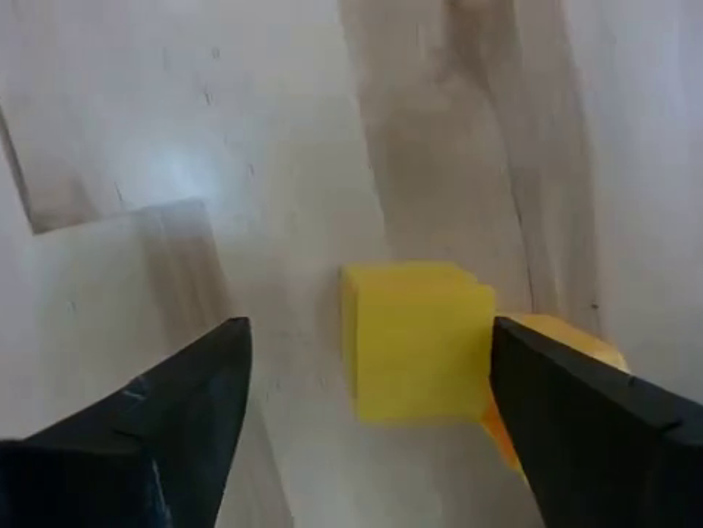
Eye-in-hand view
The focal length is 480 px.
What's the z-distance of the spot at (491, 254) from the camera, in mm?
approximately 136 mm
Which of these is closer to the viewer: the spot at (687, 496) or the spot at (484, 209)?
the spot at (687, 496)
I want to know how far the spot at (300, 374) is from the camera. In mm, please.
approximately 135 mm
Please report the distance between the lens and the spot at (472, 201). In mm, please.
approximately 133 mm
Need depth of the spot at (451, 175) from the camera. In mm, please.
approximately 131 mm
If I drew a straight line from the spot at (484, 209) to the spot at (491, 254), how long would it be, in mm?
approximately 13 mm
